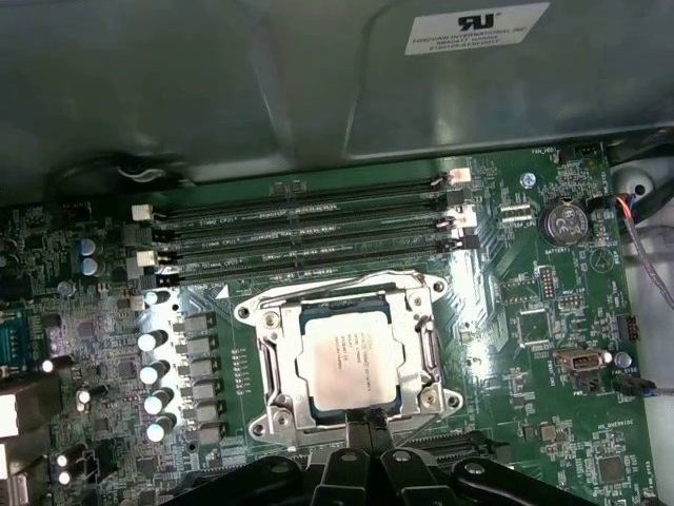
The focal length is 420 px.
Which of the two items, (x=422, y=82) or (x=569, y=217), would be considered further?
(x=569, y=217)

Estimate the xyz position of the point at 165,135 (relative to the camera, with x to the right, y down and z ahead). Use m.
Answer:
(-0.060, -0.044, 0.147)

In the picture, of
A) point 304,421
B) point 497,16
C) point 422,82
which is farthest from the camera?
point 304,421

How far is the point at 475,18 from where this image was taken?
0.306 feet

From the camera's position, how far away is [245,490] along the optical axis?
9.2cm

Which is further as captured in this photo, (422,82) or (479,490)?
(422,82)

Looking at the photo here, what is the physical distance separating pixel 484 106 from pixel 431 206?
5.8 cm

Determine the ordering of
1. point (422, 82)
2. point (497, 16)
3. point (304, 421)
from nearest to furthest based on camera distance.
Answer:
point (497, 16)
point (422, 82)
point (304, 421)

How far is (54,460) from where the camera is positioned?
0.192 meters

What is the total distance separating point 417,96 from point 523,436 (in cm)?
16.8

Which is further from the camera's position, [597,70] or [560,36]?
[597,70]

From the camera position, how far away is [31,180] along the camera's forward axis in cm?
16.9

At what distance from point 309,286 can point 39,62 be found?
0.433 feet

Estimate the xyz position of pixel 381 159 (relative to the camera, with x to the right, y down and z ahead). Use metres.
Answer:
(0.022, -0.048, 0.202)

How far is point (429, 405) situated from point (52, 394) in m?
0.174

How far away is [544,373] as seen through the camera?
204mm

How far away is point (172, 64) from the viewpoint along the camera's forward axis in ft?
0.332

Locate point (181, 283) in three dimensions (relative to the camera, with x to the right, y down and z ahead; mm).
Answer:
(-72, 11, 194)

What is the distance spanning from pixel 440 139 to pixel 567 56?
7.1 cm

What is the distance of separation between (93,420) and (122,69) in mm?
166

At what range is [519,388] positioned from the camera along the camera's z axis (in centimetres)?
20.3

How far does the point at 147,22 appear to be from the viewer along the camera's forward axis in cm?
8.4

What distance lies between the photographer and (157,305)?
0.647 feet
